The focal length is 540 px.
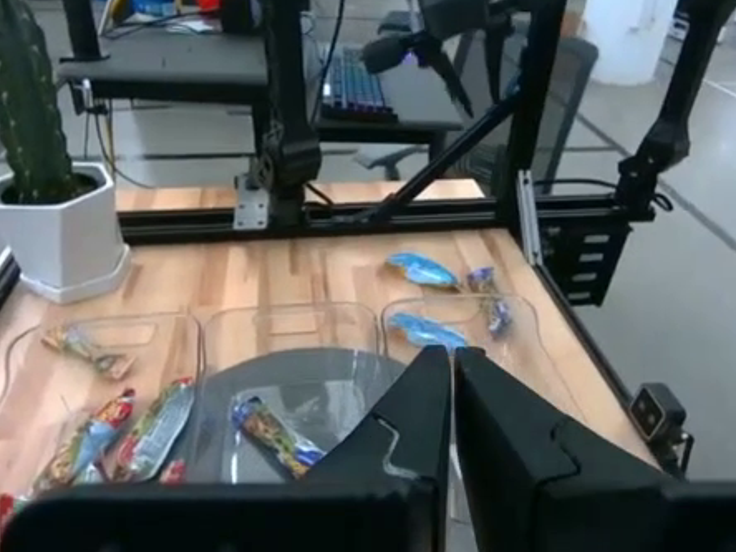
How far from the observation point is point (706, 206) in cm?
265.1

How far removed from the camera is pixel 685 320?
196.5cm

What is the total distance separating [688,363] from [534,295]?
1.376m

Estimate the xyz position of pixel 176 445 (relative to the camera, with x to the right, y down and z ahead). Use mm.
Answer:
(-186, 165, 535)

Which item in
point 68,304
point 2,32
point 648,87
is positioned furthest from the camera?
point 648,87

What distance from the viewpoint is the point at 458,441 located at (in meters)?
0.094

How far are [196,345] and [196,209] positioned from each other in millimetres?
315

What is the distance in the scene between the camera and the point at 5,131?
62.6 centimetres

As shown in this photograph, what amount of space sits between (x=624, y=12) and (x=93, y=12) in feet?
12.460

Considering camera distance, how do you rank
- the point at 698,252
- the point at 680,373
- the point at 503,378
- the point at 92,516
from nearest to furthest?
the point at 92,516 → the point at 503,378 → the point at 680,373 → the point at 698,252

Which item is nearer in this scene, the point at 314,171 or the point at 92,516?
the point at 92,516

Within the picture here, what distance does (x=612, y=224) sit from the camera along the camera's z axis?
93.4cm

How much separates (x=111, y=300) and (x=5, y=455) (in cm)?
25.3

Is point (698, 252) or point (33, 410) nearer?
point (33, 410)

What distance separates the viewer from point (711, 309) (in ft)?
6.622

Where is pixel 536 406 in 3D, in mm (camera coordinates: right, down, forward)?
(24, 19, 76)

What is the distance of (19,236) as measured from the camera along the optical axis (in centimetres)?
68.6

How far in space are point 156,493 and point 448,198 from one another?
0.947 meters

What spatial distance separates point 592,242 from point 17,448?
880 millimetres

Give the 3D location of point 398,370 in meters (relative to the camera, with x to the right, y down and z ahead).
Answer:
(0.036, 0.108, 0.613)

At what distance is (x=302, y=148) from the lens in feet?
2.487

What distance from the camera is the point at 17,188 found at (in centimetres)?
67.7
